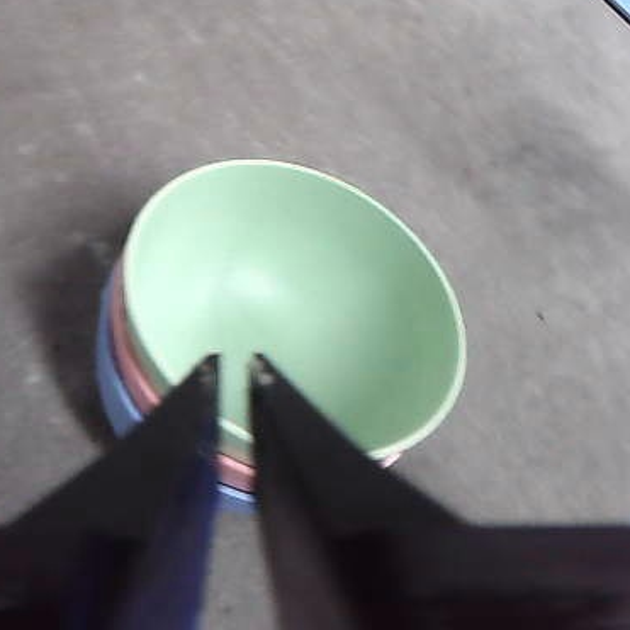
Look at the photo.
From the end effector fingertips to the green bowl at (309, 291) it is 273 millimeters.
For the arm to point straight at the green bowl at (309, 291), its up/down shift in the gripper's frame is 102 millimeters down.
